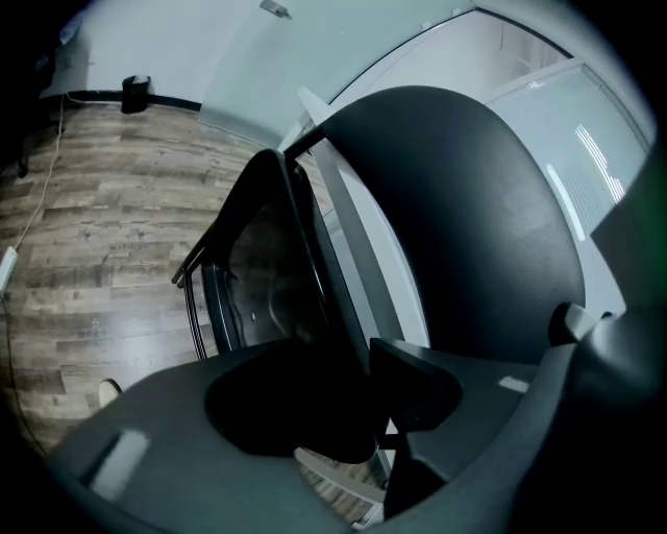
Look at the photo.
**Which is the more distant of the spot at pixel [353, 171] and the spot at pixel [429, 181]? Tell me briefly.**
The spot at pixel [353, 171] is the more distant one.

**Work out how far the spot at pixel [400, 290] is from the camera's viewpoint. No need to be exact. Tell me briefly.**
About 160 millimetres from the camera.

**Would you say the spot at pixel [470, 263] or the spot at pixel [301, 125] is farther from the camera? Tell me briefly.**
The spot at pixel [301, 125] is deeper.

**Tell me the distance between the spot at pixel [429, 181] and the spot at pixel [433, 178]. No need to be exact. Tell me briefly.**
About 5 millimetres.

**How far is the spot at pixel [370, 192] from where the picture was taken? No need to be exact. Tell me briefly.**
Approximately 176 millimetres.

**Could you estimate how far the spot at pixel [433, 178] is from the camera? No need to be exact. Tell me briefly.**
132 millimetres, roughly.

